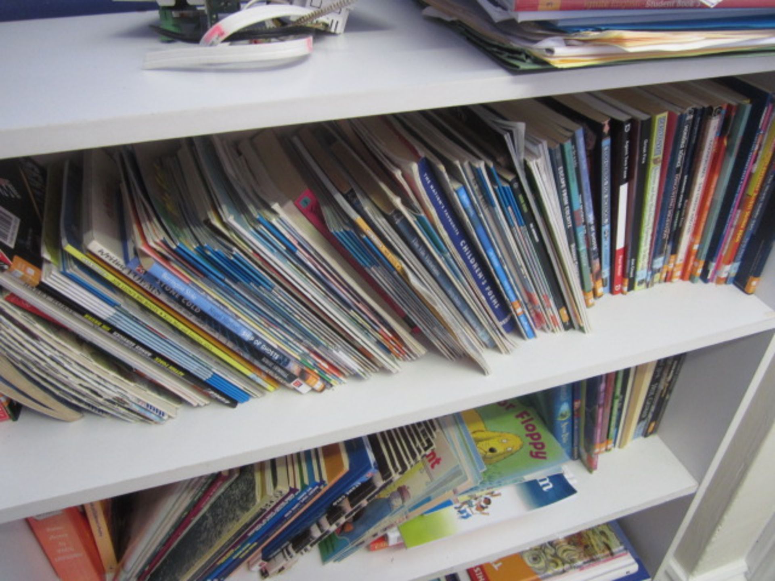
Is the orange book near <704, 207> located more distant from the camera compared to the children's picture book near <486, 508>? No
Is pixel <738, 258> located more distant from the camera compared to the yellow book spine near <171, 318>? Yes
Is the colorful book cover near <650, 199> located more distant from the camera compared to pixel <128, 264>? Yes
